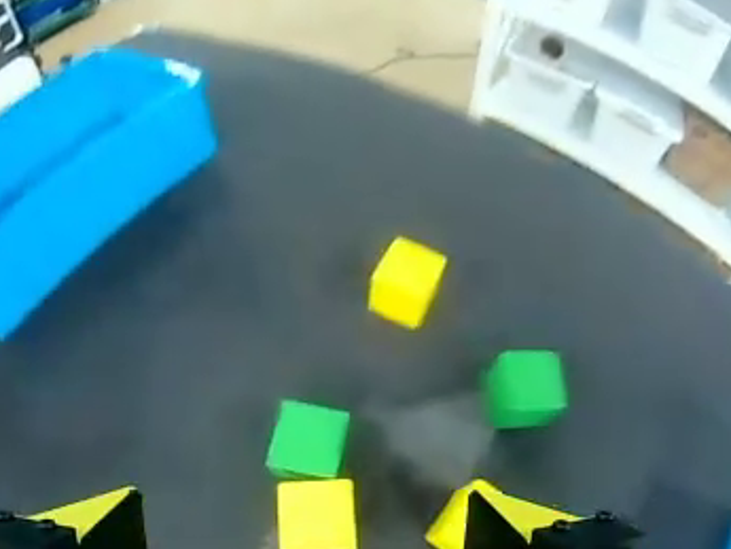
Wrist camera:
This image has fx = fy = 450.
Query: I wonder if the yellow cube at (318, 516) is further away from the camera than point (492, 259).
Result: No
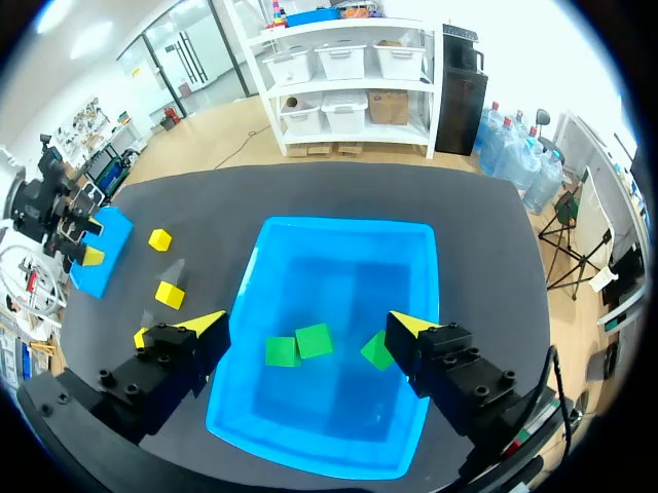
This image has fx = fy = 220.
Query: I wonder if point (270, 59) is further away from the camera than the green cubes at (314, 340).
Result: Yes
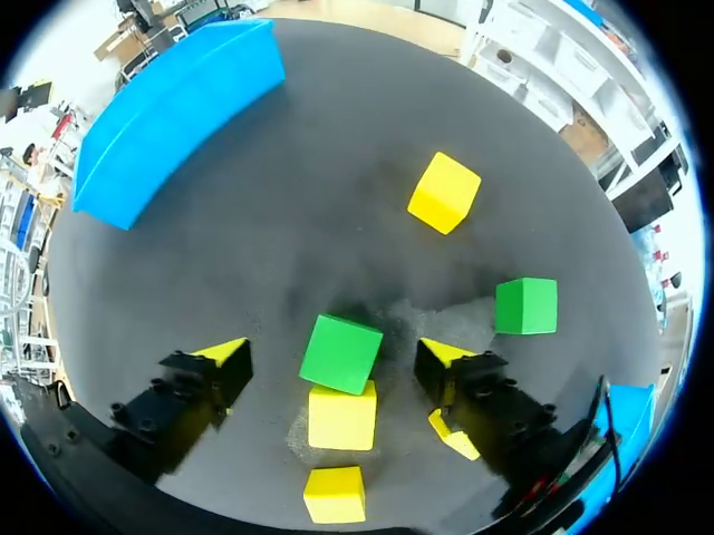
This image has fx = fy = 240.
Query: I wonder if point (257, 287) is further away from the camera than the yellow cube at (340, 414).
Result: Yes
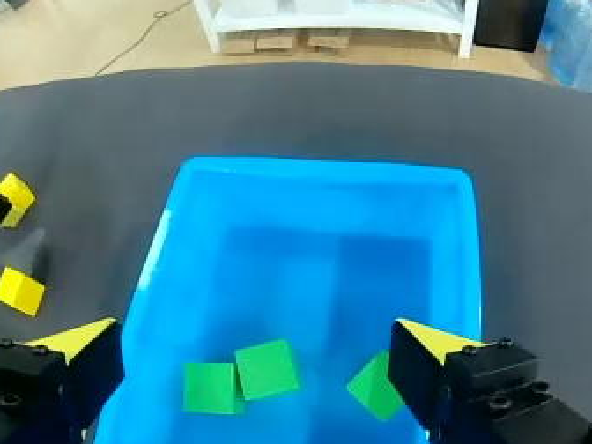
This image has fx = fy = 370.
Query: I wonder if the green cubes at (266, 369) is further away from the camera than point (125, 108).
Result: No
